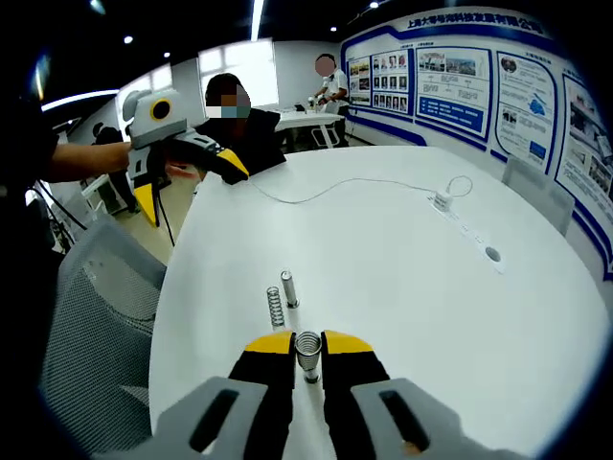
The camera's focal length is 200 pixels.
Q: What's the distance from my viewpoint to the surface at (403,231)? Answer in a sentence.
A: The camera sees the surface at (403,231) at a depth of 0.343 m.
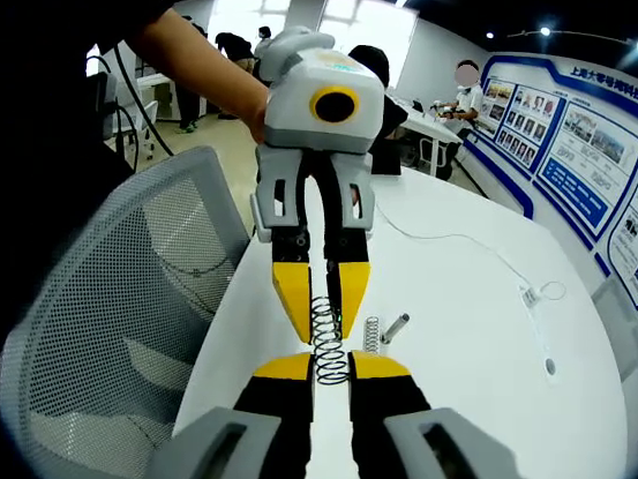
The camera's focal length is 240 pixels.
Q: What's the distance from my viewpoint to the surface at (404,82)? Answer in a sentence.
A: The camera sees the surface at (404,82) at a depth of 3.556 m.
